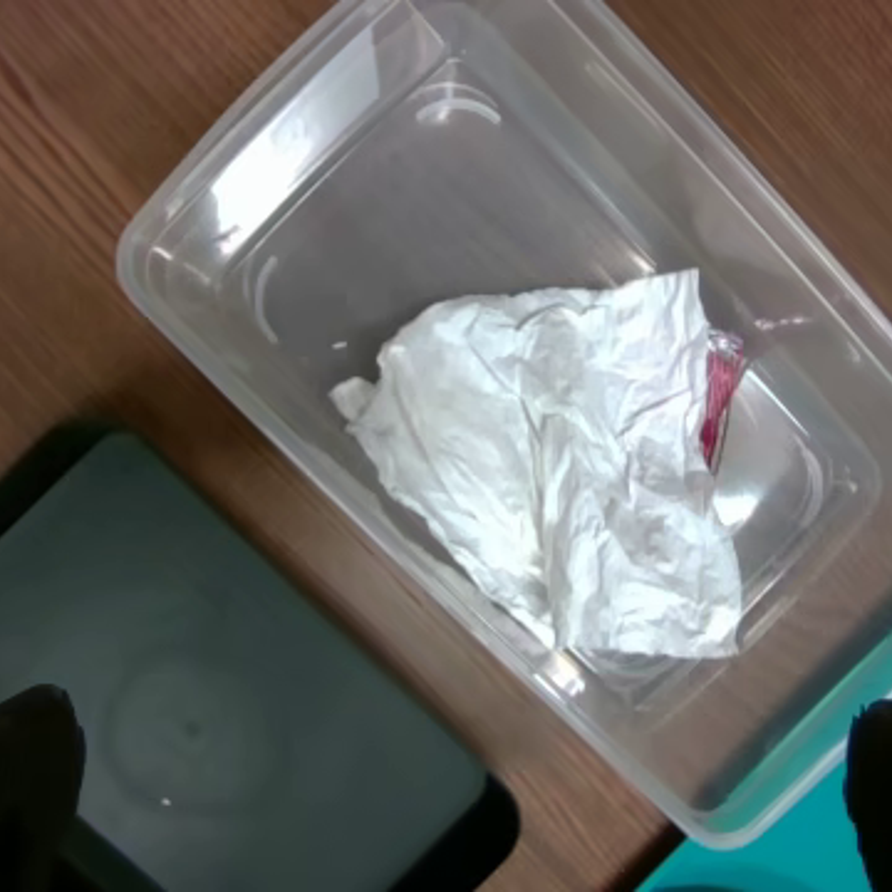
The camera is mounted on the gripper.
the crumpled white tissue at (553, 472) sideways correction ... Right: 35 mm
distance camera to the crumpled white tissue at (553, 472) ... 333 mm
